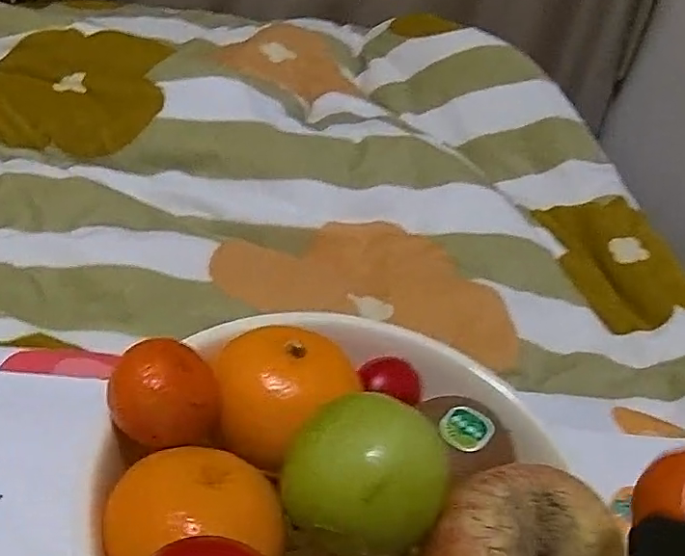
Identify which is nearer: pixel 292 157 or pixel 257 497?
pixel 257 497

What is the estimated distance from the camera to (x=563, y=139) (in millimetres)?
958

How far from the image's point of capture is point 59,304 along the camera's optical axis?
57.1cm

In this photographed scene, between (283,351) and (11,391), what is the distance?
0.121 metres

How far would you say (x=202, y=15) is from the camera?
1.146m

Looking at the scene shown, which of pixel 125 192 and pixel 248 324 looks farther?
pixel 125 192

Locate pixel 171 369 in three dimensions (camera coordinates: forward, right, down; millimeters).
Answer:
(227, -55, 29)

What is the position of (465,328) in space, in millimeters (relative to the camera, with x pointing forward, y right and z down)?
(650, 112, 43)

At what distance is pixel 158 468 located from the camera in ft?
0.688

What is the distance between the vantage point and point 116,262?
1.997ft

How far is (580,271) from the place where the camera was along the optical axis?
31.15 inches

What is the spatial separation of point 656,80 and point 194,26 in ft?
2.667

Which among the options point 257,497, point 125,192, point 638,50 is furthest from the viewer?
point 638,50

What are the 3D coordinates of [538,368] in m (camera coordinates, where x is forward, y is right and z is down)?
(0.647, 0.183, 0.077)

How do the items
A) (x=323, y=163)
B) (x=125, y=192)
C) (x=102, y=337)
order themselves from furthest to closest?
(x=323, y=163) → (x=125, y=192) → (x=102, y=337)

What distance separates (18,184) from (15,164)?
4.6 cm

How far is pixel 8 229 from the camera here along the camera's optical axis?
2.080 ft

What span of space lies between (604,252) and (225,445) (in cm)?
68.5

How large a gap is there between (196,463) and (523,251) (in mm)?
590

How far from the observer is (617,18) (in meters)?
1.228

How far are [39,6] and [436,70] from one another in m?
0.622

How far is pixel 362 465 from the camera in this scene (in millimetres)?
206

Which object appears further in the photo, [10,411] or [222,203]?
[222,203]
